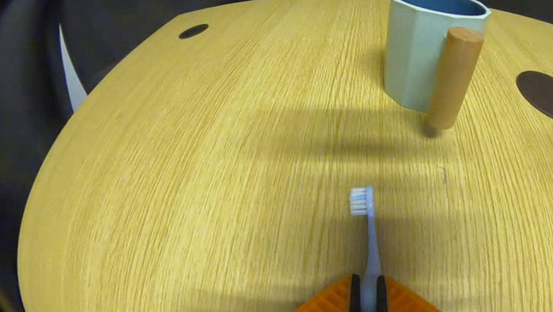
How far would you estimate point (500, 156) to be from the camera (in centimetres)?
15.3

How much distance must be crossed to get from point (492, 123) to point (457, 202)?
9.5 centimetres

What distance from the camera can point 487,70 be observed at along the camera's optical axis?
0.214m

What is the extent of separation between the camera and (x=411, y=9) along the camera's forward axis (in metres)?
0.142

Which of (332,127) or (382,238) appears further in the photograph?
(332,127)

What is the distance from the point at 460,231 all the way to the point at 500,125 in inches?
4.64

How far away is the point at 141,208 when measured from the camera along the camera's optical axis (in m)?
0.209

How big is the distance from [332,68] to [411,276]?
0.736ft

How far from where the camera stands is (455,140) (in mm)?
174

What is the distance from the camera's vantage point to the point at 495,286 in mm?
105

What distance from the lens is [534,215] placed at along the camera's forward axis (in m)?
0.118

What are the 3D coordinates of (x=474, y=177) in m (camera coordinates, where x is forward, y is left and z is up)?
(0.151, -0.134, -0.017)

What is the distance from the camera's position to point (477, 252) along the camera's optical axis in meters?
0.122

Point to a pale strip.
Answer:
(70, 75)

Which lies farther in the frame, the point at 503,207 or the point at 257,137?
the point at 257,137

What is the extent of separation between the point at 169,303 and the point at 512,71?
16.11 inches

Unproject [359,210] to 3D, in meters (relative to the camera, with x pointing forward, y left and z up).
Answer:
(0.163, -0.051, -0.039)
